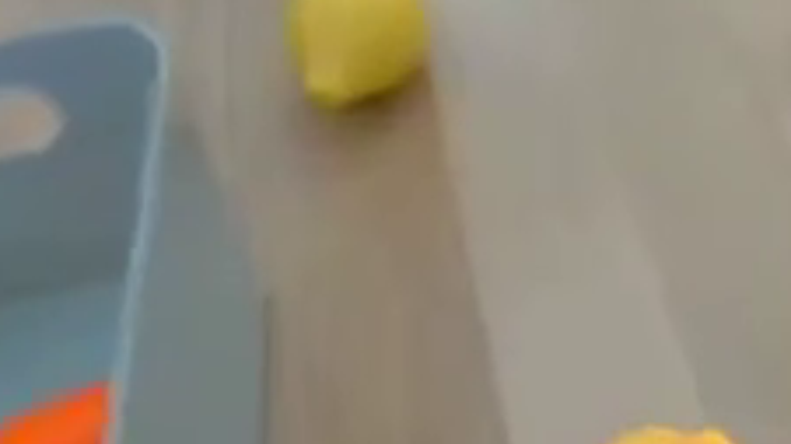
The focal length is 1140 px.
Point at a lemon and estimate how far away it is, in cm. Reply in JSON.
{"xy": [351, 5], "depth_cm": 32.8}
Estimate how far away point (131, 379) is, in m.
0.197
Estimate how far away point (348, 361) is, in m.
0.293
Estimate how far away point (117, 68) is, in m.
0.267
